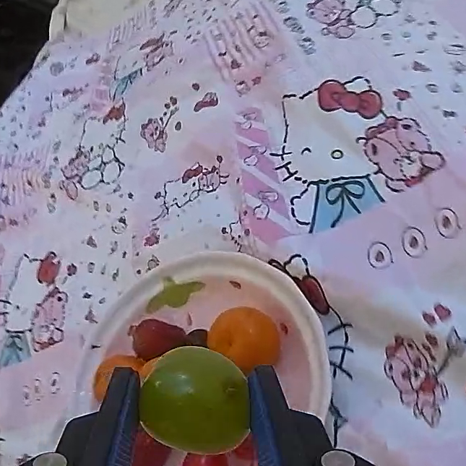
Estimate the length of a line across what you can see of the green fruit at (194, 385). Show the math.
Physical size: about 3.1 cm
Endpoints: (194, 346), (194, 452)
Apparent size = 452 - 346 = 106 px
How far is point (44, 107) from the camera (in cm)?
62.2
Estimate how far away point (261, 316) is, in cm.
26.2
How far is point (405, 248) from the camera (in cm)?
23.1
